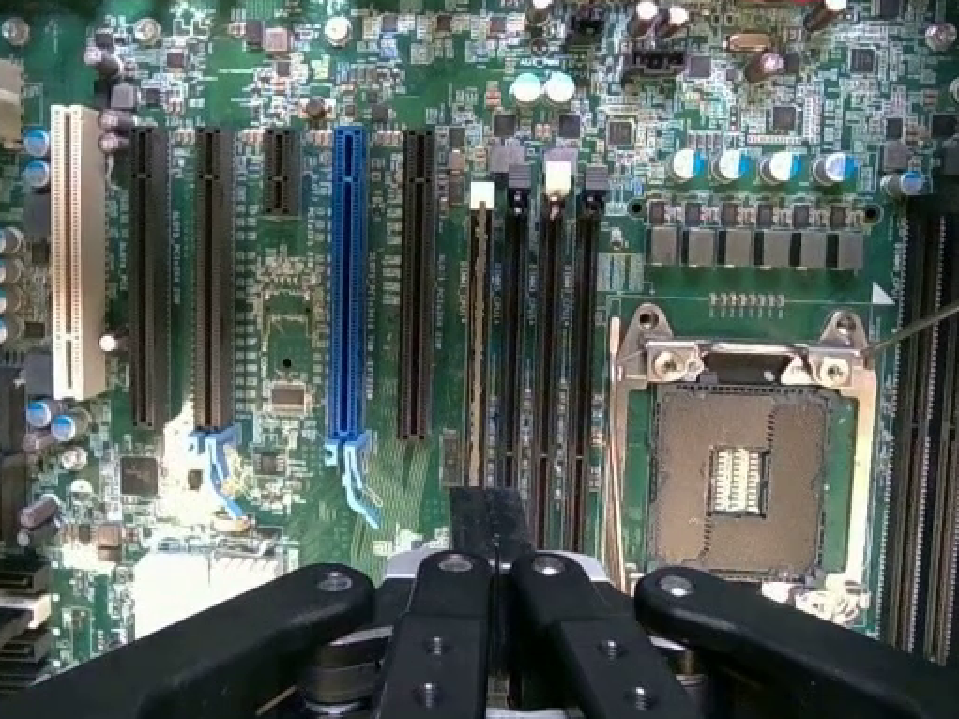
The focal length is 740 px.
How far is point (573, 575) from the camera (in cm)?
10.9
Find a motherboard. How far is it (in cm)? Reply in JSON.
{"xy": [365, 252], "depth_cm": 21.8}
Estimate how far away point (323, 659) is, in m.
0.10
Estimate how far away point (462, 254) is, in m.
0.22
